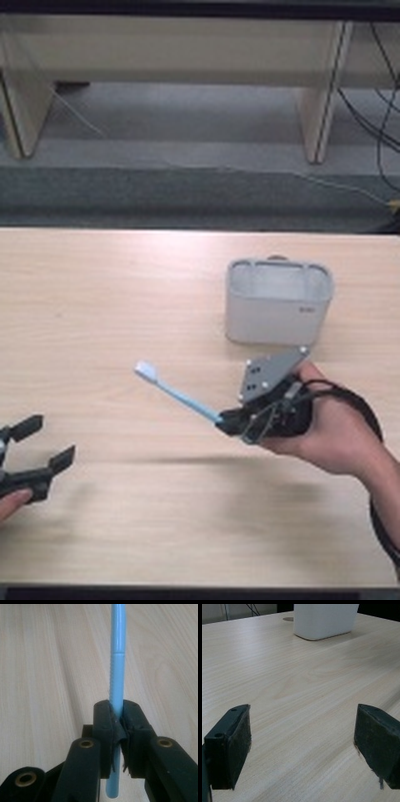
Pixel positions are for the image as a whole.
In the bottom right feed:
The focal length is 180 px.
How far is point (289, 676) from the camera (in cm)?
26.7
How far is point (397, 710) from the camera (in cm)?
21.3
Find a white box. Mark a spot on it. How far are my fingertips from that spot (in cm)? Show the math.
Where the fingertips would meet: at (303, 714), depth ≈ 11.4 cm
White box: at (323, 620), depth ≈ 37.3 cm
Forward = object depth − fingertip depth = 37.3 − 11.4 = 25.9 cm
Right of the fingertips ≈ 6.3 cm
Down from the fingertips ≈ -18.1 cm
Straight-line distance = √(forward² + right² + down²) = √(25.9² + 6.3² + (-18.1)²) = 32.2 cm
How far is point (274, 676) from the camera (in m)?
0.265
